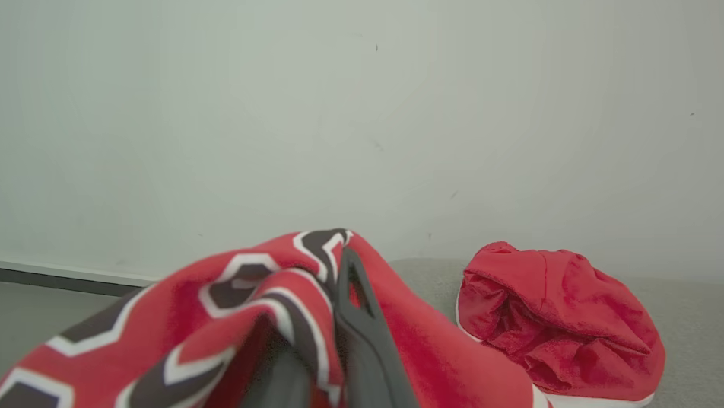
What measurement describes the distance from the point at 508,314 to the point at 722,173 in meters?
0.634

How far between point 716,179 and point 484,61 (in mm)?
480

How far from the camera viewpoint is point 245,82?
2.159 ft

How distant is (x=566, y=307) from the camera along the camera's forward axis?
0.311 metres

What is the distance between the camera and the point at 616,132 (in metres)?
0.668

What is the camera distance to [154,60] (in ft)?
2.120

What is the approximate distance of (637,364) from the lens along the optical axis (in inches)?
11.55

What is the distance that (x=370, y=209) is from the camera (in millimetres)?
743

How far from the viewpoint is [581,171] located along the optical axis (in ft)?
2.293

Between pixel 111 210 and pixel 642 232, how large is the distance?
1.081 meters

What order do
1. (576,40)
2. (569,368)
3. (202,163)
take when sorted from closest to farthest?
1. (569,368)
2. (576,40)
3. (202,163)

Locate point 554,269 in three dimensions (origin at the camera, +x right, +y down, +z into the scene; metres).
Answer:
(0.166, 0.056, 0.327)

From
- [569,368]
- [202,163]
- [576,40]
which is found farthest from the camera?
[202,163]

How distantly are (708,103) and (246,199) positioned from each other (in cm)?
82.9

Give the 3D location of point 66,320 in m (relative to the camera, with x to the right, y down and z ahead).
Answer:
(-0.657, 0.257, 0.751)

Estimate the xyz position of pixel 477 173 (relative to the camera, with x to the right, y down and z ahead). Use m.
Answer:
(0.211, -0.055, 0.709)

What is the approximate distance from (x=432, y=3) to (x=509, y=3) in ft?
0.385

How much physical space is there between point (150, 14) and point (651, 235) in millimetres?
1002

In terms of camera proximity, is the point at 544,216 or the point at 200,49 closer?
the point at 200,49

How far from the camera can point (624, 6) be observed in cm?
59.6

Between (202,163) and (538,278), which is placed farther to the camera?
(202,163)

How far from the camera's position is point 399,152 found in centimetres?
69.7

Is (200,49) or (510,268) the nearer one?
(510,268)
